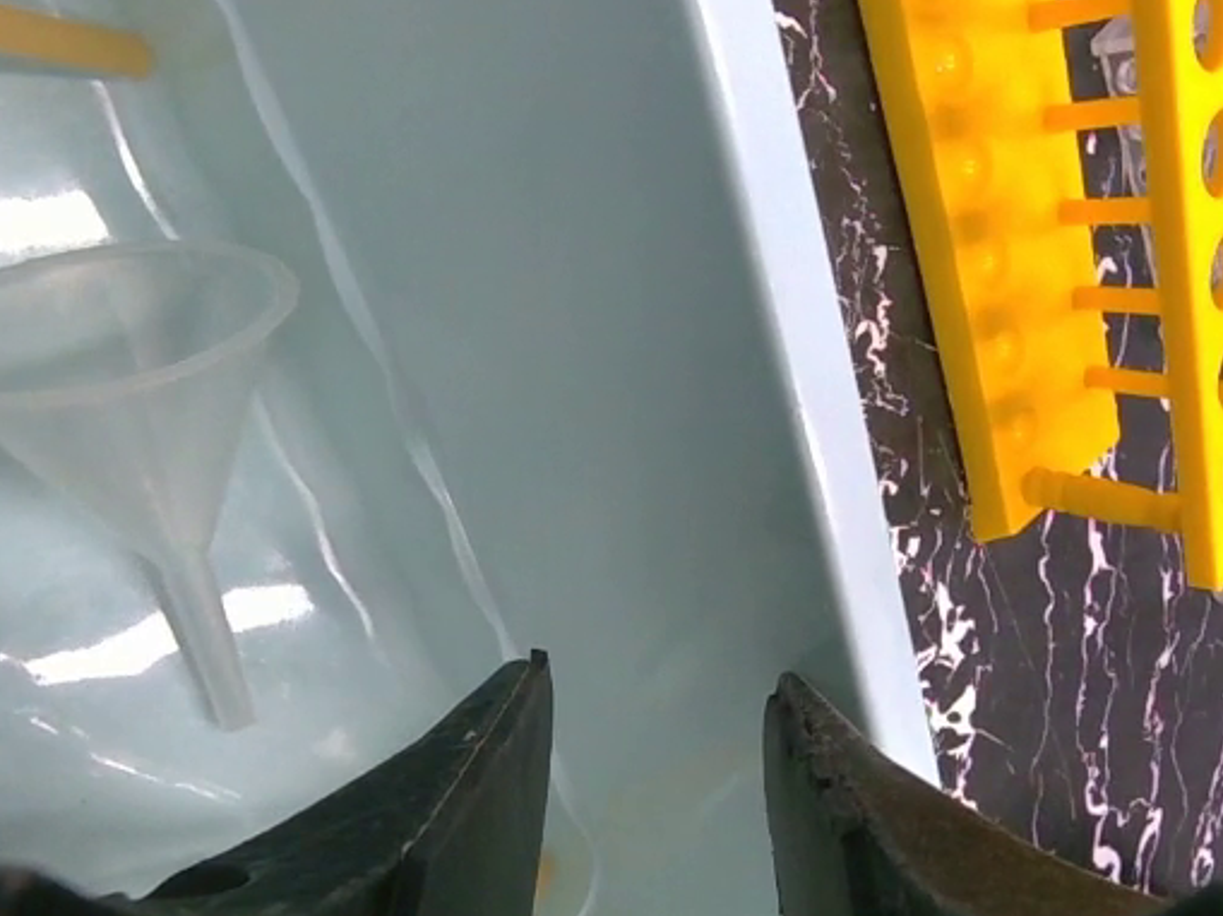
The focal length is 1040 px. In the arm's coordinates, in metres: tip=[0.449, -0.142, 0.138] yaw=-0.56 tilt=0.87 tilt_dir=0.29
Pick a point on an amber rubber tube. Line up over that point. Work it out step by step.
Amber rubber tube: pixel (102, 56)
Where the gripper would land: (338, 524)
Offset right in the picture ≈ -0.040 m
Offset up in the picture ≈ 0.094 m
Picture right, in the arm's axes = (cos(yaw), sin(yaw)) = (cos(-0.56), sin(-0.56)) = (0.847, -0.531)
Picture up, in the arm's axes = (-sin(yaw), cos(yaw)) = (0.531, 0.847)
Move = offset right × picture right + offset up × picture up = -0.040 × (0.847, -0.531) + 0.094 × (0.531, 0.847) = (0.016, 0.101) m
Goal = tip + move = (0.449, -0.142) + (0.016, 0.101) = (0.465, -0.041) m
Length of the move = √(0.016² + 0.101²) = 0.102 m
Lined up before moving (within 0.02 m)? 0.102 ≥ 0.02, so no
